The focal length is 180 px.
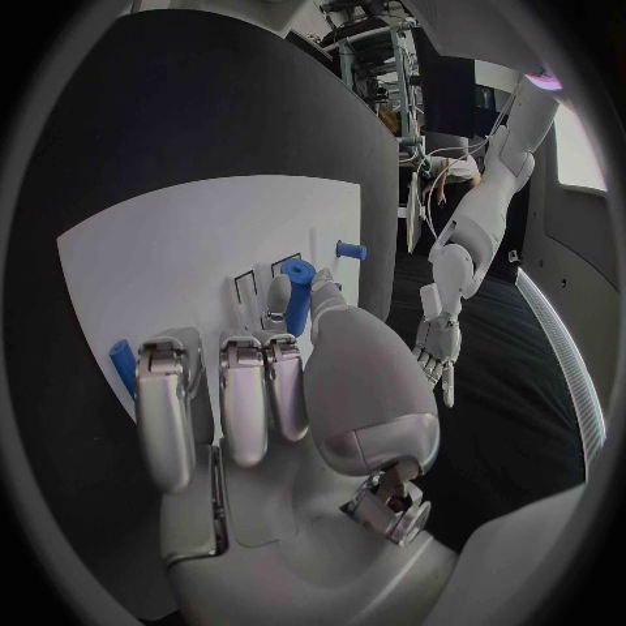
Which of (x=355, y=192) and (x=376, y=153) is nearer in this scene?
(x=355, y=192)

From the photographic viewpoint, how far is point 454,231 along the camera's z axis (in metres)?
0.265

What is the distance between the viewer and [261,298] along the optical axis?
0.164m

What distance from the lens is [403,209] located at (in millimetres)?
1314

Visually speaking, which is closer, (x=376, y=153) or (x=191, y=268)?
(x=191, y=268)

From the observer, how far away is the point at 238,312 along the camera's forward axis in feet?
0.503

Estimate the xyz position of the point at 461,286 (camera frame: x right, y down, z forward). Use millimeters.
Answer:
(263, -36, 233)

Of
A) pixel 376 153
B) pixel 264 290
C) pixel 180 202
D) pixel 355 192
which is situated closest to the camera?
pixel 180 202

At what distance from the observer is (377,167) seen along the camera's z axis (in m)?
0.362

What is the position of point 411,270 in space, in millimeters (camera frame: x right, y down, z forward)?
(1296, -424, 1957)

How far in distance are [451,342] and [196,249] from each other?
1.303 ft

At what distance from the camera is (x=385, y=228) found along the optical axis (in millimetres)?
481

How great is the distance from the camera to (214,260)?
0.126 m

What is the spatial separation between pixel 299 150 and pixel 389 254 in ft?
1.640

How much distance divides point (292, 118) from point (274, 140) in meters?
0.041

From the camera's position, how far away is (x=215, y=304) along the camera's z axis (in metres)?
0.134

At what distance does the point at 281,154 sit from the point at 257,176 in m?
0.039

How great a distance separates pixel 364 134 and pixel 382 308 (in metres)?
0.474

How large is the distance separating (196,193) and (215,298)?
0.068m

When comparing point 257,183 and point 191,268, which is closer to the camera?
point 191,268

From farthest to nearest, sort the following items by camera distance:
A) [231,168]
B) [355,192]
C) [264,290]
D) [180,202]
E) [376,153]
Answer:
[376,153], [355,192], [264,290], [231,168], [180,202]

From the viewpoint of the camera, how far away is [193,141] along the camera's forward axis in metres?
0.090

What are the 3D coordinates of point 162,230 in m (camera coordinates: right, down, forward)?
(-0.099, -0.045, 0.090)
